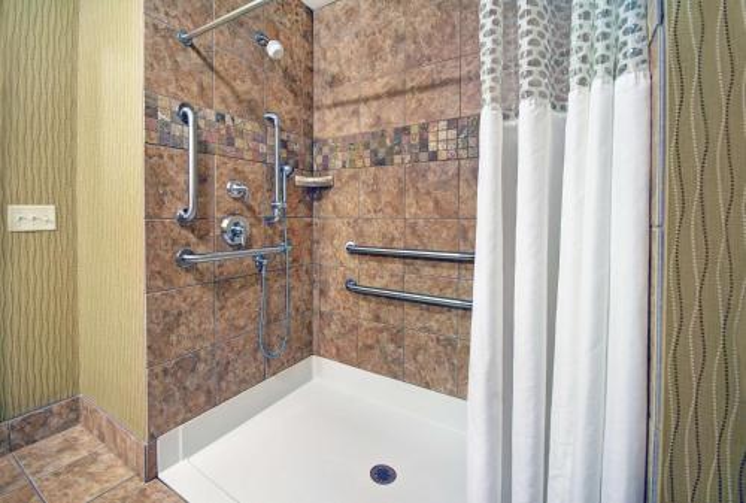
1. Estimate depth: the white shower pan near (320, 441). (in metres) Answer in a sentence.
The depth of the white shower pan near (320, 441) is 1.35 m.
